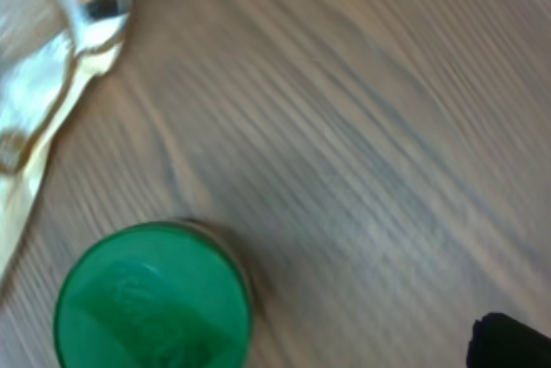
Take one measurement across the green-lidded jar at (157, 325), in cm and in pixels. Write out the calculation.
True span ~ 6.4 cm
Endpoints: (54, 336), (251, 316)
Span in the image = sqrt((251 - 54)**2 + (336 - 316)**2) = 198 px
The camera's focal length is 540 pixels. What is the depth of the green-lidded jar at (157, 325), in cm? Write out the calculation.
Distance = focal length * true span / span in the image = 540 * 6.4 / 198 = 17.5 cm
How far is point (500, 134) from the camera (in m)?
0.261
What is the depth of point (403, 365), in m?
0.249
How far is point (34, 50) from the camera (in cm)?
26.3
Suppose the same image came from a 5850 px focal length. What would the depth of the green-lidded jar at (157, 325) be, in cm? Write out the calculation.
Distance = focal length * true span / span in the image = 5850 * 6.4 / 198 = 189.1 cm
